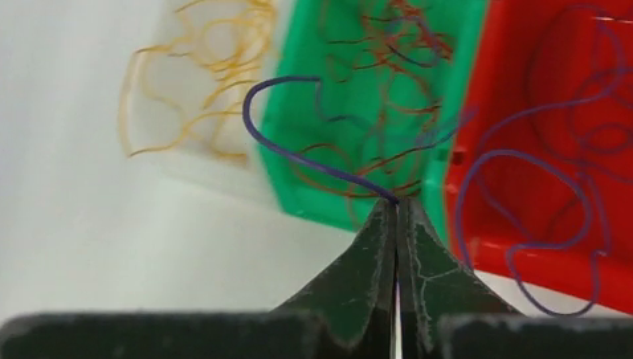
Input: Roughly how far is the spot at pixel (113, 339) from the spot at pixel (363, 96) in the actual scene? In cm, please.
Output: ~37.2 cm
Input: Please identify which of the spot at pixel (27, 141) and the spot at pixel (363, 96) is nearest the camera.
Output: the spot at pixel (363, 96)
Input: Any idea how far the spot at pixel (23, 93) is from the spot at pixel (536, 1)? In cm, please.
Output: ~49.7 cm
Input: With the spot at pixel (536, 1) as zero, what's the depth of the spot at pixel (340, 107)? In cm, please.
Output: ~7.3 cm
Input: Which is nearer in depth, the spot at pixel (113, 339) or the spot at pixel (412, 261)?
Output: the spot at pixel (113, 339)
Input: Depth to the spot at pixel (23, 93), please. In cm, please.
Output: ~59.9 cm
